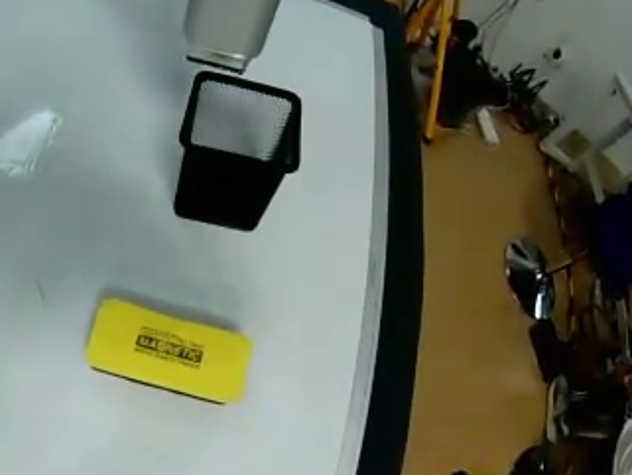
In camera coordinates, the surface at (432,272) has a depth of 149 cm.
The z-distance from the camera to the surface at (260,97) is 30 cm.
In camera coordinates, the surface at (361,472) has a depth of 30 cm.
The surface at (542,339) appears at a camera distance of 157 cm.
From the surface at (65,107) to the surface at (522,375) it is 171 cm.
Along the camera's viewing axis, the surface at (522,375) is 148 cm out.
The estimated distance from the surface at (432,272) to the surface at (308,142) is 117 cm.
